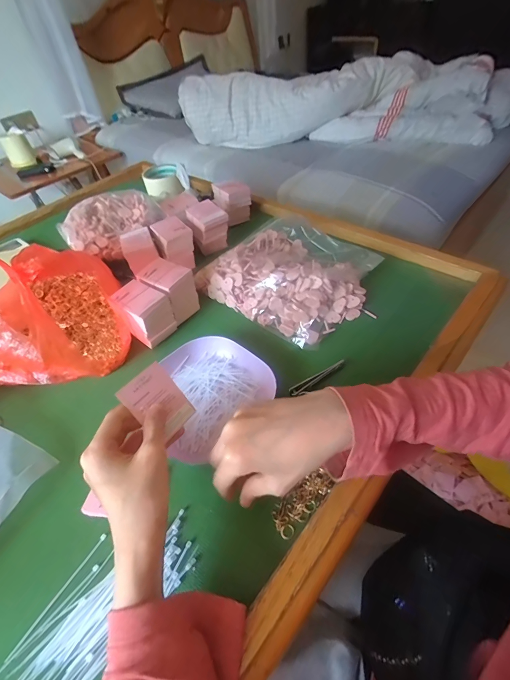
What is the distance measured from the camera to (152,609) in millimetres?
209

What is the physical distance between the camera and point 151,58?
1.597 m

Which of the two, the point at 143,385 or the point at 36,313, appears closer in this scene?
the point at 143,385

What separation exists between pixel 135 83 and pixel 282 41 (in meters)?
1.042

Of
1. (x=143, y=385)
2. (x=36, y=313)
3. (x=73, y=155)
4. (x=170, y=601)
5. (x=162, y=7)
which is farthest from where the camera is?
(x=162, y=7)

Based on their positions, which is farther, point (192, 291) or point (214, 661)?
point (192, 291)

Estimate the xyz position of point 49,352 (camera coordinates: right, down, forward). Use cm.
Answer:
(-23.2, 1.4, 37.7)

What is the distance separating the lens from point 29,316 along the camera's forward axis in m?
0.334

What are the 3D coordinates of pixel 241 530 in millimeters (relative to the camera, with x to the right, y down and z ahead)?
(-12, 173, 303)

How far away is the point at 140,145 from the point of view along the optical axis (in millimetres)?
1482

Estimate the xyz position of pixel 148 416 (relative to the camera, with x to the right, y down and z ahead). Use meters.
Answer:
(-0.093, 0.067, 0.292)

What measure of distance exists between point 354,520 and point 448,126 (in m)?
1.347

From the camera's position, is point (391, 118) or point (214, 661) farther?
point (391, 118)

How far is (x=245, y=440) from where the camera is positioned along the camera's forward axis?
248 mm

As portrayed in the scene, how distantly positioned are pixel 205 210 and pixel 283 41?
7.156ft

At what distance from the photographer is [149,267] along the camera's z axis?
0.470 m

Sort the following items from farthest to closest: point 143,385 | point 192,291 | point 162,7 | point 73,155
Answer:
point 162,7 > point 73,155 > point 192,291 > point 143,385

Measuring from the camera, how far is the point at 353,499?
0.955 feet

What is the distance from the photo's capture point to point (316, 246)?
0.550 m

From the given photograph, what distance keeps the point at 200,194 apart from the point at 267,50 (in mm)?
1896

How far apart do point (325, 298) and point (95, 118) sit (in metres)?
1.712

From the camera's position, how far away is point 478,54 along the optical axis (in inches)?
48.82

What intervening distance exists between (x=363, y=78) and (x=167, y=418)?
4.736 feet
